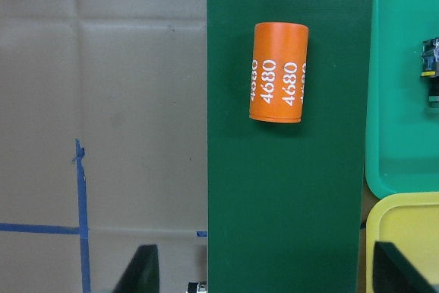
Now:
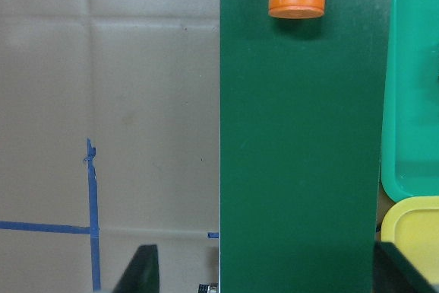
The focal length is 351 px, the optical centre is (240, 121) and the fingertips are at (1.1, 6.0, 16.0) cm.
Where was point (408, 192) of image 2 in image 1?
[392, 189]
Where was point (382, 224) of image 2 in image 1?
[366, 220]
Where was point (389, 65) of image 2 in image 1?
[371, 65]
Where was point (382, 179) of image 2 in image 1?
[366, 176]
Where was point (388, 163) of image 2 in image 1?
[372, 160]
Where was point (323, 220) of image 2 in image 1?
[309, 220]
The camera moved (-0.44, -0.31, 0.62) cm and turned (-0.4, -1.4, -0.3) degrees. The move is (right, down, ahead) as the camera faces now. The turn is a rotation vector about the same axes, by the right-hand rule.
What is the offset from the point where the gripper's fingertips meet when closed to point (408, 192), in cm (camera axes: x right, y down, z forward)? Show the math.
Same point in image 1: (392, 189)
Lens distortion: small
Corrected for the turn = (392, 189) rotated by (0.4, 1.4, 0.3) degrees = (402, 188)
Disparity in x = 402 - 408 = -6 px, too small to triangulate
Depth by eye ≈ 36.7 cm
Right of the camera = (x - centre x) · depth / focal length = (408 - 240) · 36.7 / 351 = 17.6 cm
Down from the camera = (y - centre y) · depth / focal length = (192 - 121) · 36.7 / 351 = 7.4 cm
From the fingertips = (right, down, depth) - fingertips = (17.6, 7.4, 36.7) - (1.1, 6.0, 16.0) = (16.5, 1.4, 20.7) cm
Between the fingers? no
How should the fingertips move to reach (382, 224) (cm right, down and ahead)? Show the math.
Same point in image 1: (366, 220)
Lens distortion: small
Corrected for the turn = (366, 220) rotated by (0.4, 1.4, 0.3) degrees = (375, 219)
Disparity in x = 375 - 382 = -7 px, too small to triangulate
Depth by eye ≈ 37.1 cm
Right of the camera = (x - centre x) · depth / focal length = (382 - 240) · 37.1 / 351 = 15.0 cm
Down from the camera = (y - centre y) · depth / focal length = (224 - 121) · 37.1 / 351 = 10.9 cm
From the fingertips = (right, down, depth) - fingertips = (15.0, 10.9, 37.1) - (1.1, 6.0, 16.0) = (13.9, 4.9, 21.1) cm
Between the fingers? no
